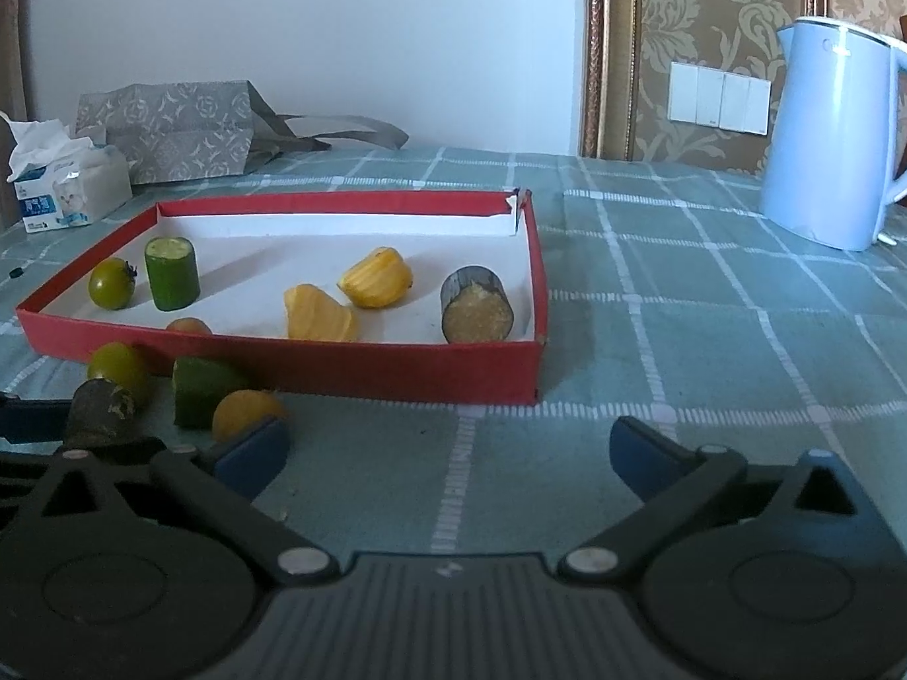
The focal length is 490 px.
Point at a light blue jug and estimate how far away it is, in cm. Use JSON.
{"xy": [831, 189], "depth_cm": 37.3}
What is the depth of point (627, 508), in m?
0.163
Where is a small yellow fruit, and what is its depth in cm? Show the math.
Position in the image: (380, 278)
Edges: (361, 260), (393, 303)
Size in pixels = √((393 − 361)² + (303 − 260)²) = 54 px
True size ≈ 3.1 cm
Distance = focal length × true size / size in pixels = 490 × 3.1 / 54 = 28.1 cm
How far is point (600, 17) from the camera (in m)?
0.583
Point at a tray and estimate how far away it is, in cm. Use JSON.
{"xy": [262, 245], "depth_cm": 36.4}
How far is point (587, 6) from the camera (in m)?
0.581
